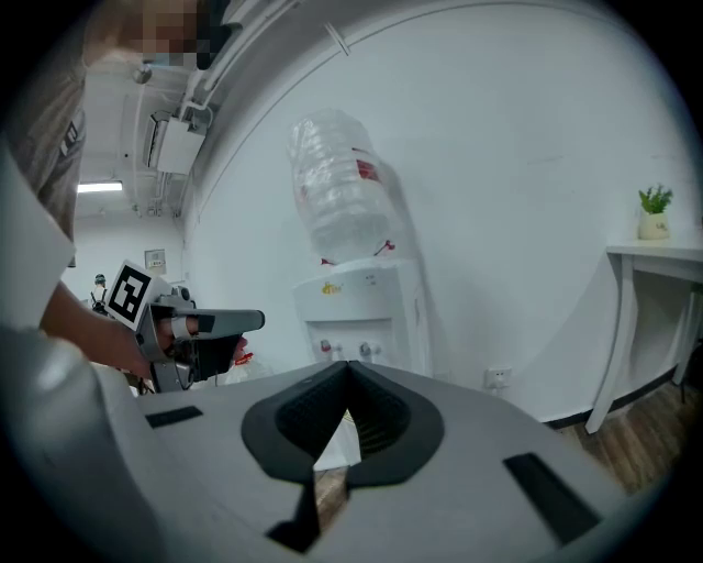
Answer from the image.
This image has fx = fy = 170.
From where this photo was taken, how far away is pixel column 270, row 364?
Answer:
Pixel column 270, row 364 has a depth from the camera of 117.1 centimetres.
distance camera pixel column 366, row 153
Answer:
The estimated depth of pixel column 366, row 153 from the camera is 39.6 centimetres.
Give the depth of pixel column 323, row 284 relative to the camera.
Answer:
Measured from the camera, pixel column 323, row 284 is 38.1 centimetres away.
